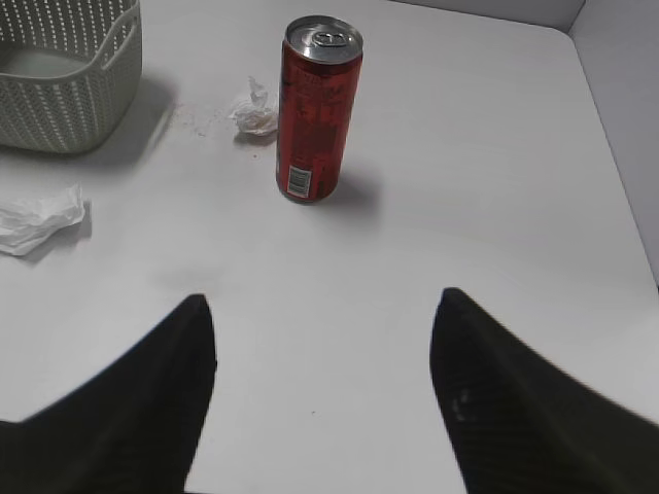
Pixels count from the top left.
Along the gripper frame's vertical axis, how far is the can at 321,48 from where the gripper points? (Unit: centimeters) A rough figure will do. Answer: Up: 4 cm
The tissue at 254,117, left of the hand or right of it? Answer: Left
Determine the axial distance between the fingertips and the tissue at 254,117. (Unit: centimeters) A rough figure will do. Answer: 36 cm
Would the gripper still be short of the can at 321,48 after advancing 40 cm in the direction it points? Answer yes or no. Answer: No
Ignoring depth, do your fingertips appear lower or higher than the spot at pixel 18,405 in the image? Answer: Higher
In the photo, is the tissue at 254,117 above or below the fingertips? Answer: Above
